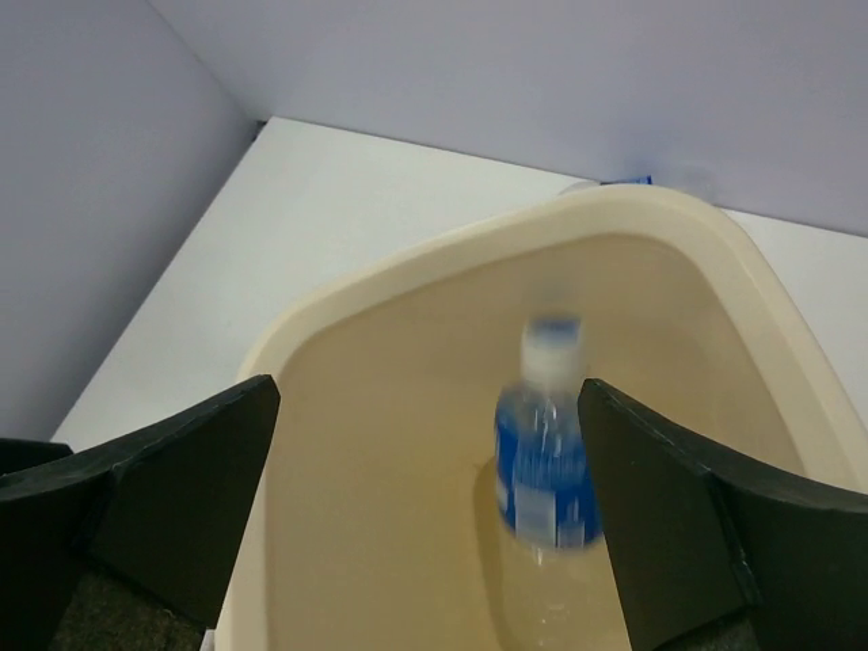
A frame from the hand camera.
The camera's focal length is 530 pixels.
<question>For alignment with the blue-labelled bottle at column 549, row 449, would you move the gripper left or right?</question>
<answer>right</answer>
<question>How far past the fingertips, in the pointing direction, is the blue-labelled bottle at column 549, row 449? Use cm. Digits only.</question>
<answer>3.9</answer>
